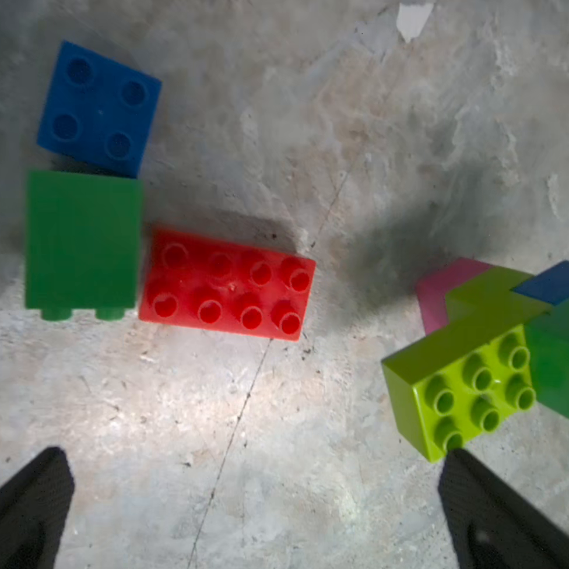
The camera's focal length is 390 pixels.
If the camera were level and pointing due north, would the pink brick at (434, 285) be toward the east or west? east
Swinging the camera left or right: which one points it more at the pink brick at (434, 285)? right
